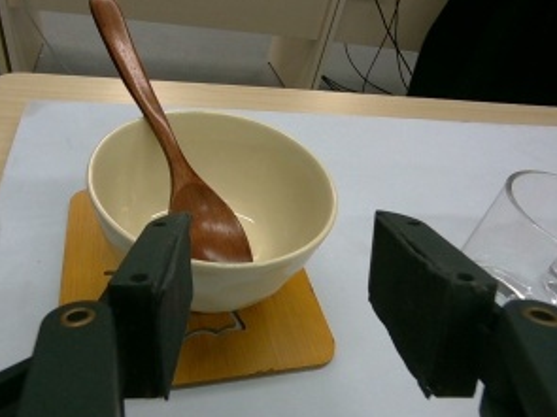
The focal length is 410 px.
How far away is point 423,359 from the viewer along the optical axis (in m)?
0.081

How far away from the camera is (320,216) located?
8.33 inches

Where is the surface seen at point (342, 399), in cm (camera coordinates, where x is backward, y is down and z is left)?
(-20.2, 9.4, -3.1)

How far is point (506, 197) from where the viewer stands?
8.53 inches

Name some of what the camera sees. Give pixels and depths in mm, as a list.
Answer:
- brown spoon (170, 148): 218 mm
- cream bowl (274, 199): 250 mm
- wooden coaster (255, 331): 214 mm

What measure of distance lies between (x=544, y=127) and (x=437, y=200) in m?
0.295

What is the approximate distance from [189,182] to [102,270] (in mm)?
70

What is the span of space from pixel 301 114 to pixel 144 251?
35.9 cm

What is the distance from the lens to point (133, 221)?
0.733 feet

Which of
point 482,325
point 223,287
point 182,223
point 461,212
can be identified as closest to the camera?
point 482,325

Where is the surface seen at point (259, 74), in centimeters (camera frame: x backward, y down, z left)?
(-216.9, -70.8, 10.3)

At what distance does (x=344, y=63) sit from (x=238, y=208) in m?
2.301

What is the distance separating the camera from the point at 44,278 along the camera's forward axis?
211mm

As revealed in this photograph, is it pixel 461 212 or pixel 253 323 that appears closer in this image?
pixel 253 323

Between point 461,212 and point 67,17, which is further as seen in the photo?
point 67,17

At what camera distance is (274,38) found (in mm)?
2204

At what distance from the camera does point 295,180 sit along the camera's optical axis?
0.784 feet

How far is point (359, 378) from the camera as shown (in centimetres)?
21.2
